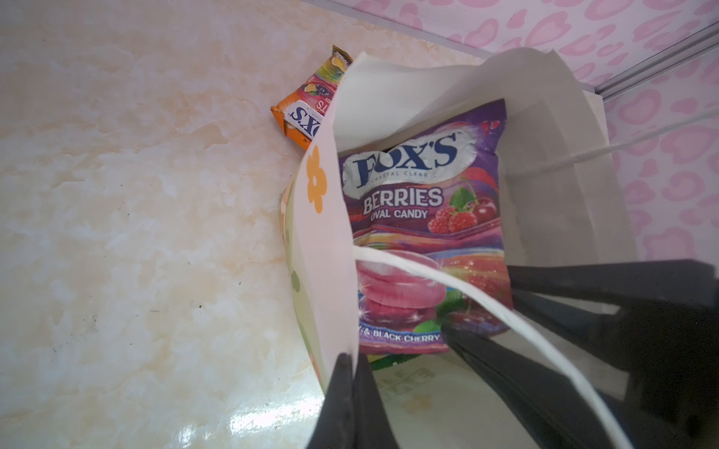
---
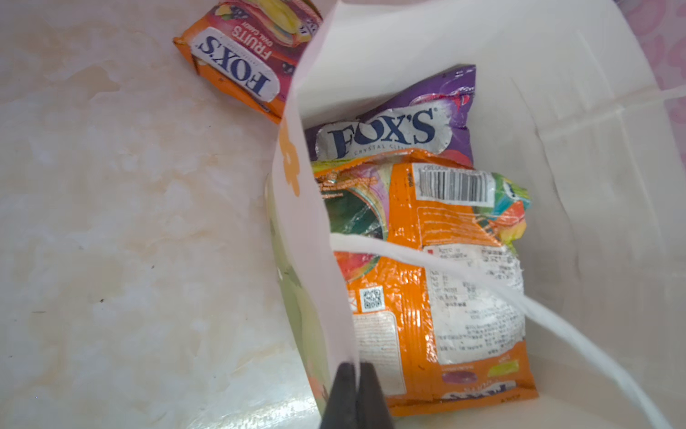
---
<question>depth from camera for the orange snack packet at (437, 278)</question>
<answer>About 14.7 cm</answer>
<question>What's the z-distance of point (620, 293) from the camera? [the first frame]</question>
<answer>About 9.4 cm</answer>
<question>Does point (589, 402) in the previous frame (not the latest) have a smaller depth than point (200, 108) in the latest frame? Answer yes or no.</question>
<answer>Yes</answer>
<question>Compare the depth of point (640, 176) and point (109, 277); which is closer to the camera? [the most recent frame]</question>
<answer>Point (640, 176)</answer>
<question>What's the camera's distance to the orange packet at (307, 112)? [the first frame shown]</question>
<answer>About 32.1 cm</answer>
